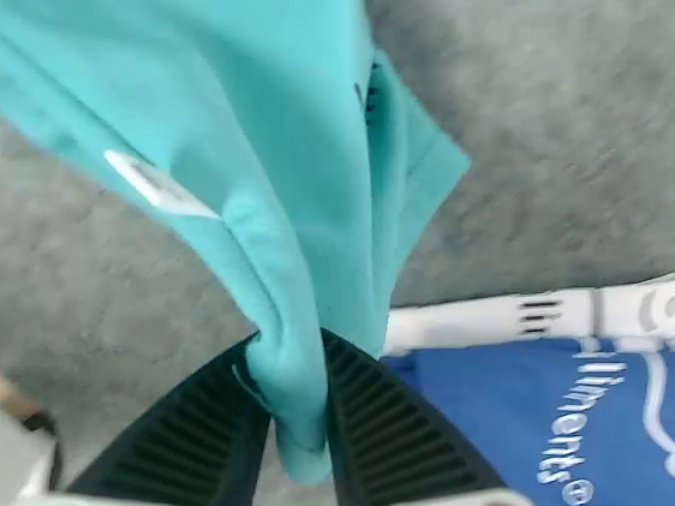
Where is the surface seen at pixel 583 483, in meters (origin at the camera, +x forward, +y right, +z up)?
(0.266, 0.120, -0.113)

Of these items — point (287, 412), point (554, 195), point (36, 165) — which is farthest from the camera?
point (554, 195)

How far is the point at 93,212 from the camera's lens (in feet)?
0.740

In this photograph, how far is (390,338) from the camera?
24.7 centimetres

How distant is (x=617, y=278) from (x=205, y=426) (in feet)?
0.776

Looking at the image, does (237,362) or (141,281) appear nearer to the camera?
(237,362)

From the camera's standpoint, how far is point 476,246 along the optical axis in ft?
0.826

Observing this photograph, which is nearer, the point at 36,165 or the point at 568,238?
the point at 36,165

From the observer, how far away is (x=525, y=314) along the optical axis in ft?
0.818

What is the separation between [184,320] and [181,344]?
0.040 feet

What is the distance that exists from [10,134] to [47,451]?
0.147 meters

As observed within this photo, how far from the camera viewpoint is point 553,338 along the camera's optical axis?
0.250 m

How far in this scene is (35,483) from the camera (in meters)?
0.251

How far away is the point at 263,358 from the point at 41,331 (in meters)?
0.169

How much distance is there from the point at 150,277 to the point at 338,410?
0.514ft

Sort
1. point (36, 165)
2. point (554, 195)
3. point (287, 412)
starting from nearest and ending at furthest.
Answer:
point (287, 412) < point (36, 165) < point (554, 195)

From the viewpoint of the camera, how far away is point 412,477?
8.6cm

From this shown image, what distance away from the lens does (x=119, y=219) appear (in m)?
0.228

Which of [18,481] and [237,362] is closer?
[237,362]

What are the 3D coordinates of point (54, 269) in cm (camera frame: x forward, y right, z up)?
(23.1, -12.0, -0.7)

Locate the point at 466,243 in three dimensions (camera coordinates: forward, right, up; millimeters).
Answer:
(251, 60, 4)

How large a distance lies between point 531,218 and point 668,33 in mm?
95

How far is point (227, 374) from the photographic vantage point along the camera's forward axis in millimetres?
110
